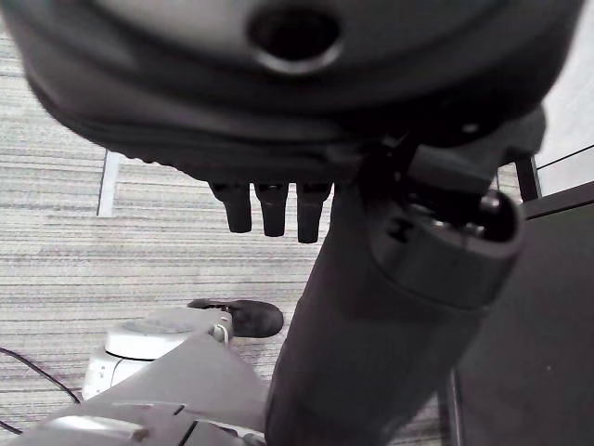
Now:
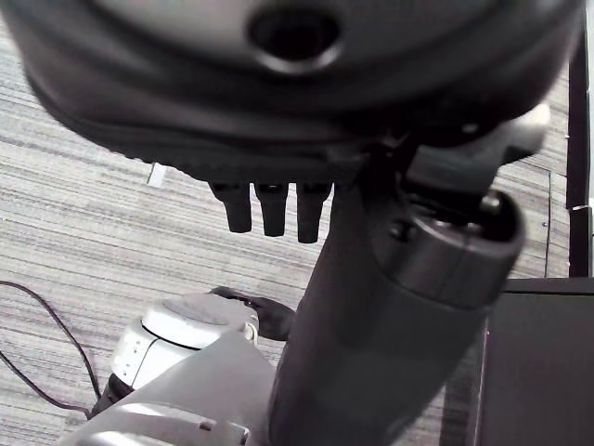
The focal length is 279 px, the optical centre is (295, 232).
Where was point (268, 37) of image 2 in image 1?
on the gripper
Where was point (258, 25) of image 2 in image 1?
on the gripper
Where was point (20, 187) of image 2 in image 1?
hidden
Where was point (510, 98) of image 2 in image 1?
on the gripper
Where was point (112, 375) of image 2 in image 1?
hidden
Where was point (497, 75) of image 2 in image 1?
on the gripper
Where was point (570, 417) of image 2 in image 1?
out of view
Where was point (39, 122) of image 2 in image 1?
hidden
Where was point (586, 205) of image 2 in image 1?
out of view
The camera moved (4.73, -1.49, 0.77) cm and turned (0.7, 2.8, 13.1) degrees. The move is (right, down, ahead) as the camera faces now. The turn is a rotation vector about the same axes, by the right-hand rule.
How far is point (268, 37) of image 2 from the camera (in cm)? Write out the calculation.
Same point in image 1: it moves with the camera, so can't triangulate
Depth ≈ 4.0 cm
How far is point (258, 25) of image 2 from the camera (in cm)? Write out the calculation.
Same point in image 1: it moves with the camera, so can't triangulate
Depth ≈ 3.9 cm
